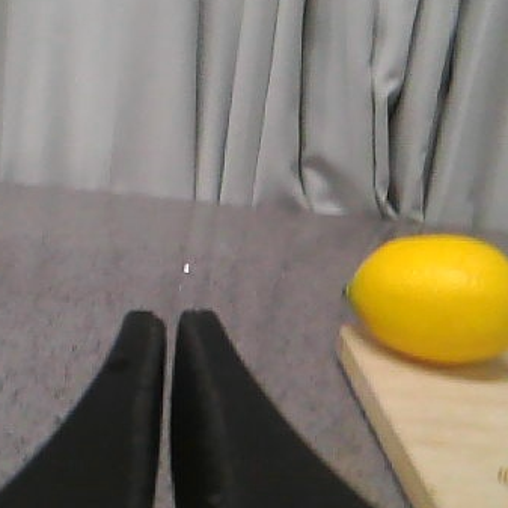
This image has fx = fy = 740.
the lemon near (443,296) breadth: 75 millimetres.
